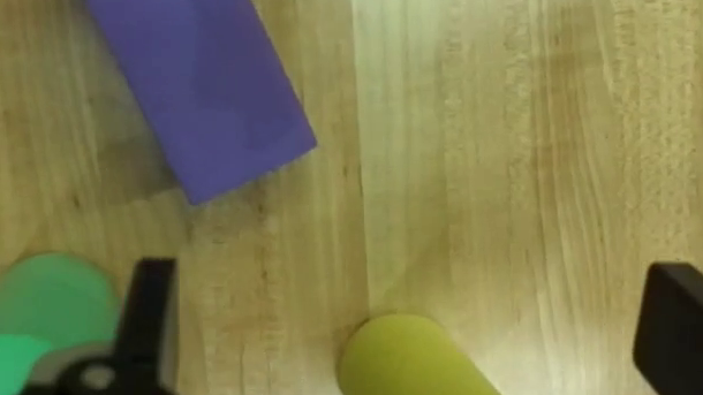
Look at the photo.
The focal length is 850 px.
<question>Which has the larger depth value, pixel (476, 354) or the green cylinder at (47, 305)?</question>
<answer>The farther one is pixel (476, 354).</answer>
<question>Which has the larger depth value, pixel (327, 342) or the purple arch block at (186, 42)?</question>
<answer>The farther one is pixel (327, 342).</answer>
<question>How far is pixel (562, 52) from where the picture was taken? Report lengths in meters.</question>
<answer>It's roughly 0.268m from the lens.</answer>
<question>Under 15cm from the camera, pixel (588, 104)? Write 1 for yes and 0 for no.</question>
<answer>0</answer>
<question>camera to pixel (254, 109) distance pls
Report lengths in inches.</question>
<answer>I'd estimate 8.5in.</answer>
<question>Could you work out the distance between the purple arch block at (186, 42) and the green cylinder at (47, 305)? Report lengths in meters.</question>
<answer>Roughly 0.074m.</answer>
